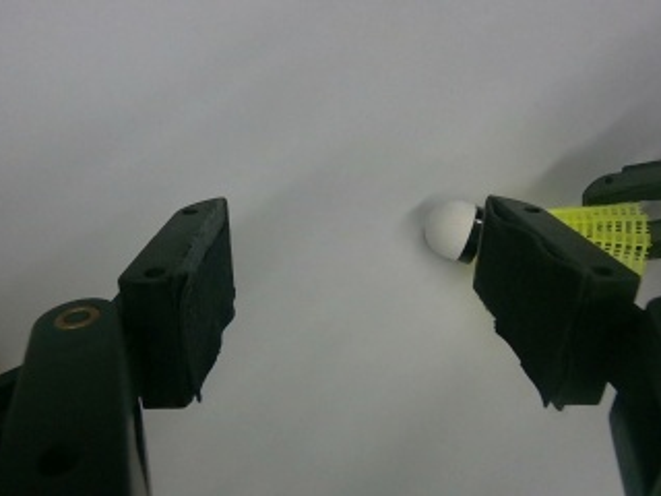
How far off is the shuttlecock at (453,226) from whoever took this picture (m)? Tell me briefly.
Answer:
The depth of the shuttlecock at (453,226) is 0.197 metres.
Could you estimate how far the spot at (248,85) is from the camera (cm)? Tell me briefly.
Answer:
The spot at (248,85) is at a depth of 21.1 centimetres.
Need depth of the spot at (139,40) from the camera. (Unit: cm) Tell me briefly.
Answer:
The distance between the lens and the spot at (139,40) is 20.4 centimetres.
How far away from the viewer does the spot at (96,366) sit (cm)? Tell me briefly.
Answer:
From where the picture was taken, the spot at (96,366) is about 6.2 centimetres away.
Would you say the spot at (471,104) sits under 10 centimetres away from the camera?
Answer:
Nope
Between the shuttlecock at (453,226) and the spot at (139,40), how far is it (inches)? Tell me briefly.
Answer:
The shuttlecock at (453,226) lies at a distance from the spot at (139,40) of about 6.5 inches.
